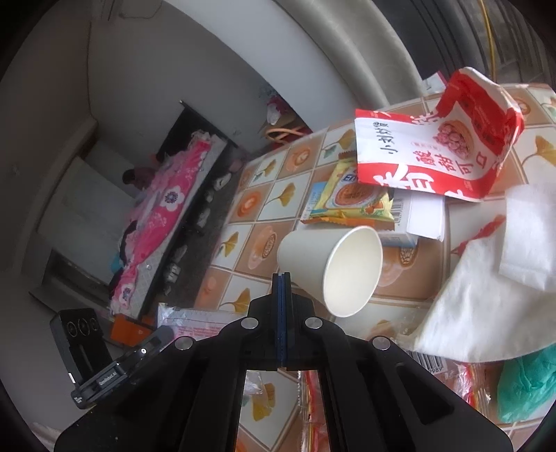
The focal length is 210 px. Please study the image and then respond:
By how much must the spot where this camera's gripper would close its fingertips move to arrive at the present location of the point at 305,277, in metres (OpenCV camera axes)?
(0.015, 0.000, 0.027)

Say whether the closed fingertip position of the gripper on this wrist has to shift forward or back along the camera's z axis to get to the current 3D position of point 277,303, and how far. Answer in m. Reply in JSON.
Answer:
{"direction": "back", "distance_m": 0.034}

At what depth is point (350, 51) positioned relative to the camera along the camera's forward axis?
0.458 m

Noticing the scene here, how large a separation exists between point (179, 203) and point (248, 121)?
2.990 feet

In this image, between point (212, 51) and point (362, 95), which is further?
point (212, 51)

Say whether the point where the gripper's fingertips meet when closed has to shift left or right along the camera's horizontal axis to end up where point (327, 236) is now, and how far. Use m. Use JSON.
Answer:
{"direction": "right", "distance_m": 0.030}

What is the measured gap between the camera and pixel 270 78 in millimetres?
709

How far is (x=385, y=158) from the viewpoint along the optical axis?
0.167m

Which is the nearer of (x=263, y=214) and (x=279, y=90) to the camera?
(x=263, y=214)

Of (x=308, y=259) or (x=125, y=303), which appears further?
(x=125, y=303)

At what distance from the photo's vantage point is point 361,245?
153 millimetres

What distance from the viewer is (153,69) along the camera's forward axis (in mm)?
1274

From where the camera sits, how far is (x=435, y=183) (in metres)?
0.143

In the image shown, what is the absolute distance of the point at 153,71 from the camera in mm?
1294

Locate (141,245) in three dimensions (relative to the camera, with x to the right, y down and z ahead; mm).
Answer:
(-1282, 157, 1616)

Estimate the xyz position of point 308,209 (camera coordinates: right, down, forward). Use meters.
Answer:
(0.027, -0.022, 0.243)

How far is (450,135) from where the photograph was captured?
178 millimetres

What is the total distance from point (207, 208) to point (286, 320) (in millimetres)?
2107

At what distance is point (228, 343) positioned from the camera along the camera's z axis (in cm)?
6.7

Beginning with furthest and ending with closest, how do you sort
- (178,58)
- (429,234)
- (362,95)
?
(178,58) → (362,95) → (429,234)

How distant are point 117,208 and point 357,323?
4004 millimetres

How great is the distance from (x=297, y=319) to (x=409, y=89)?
0.759 metres

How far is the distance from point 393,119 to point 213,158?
6.339 ft

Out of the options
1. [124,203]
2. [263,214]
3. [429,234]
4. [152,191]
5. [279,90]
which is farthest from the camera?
[124,203]

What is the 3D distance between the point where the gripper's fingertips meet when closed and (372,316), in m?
0.088

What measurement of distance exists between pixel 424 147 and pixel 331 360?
212 mm

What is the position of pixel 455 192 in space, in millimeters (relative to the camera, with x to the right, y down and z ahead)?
(144, -30, 136)
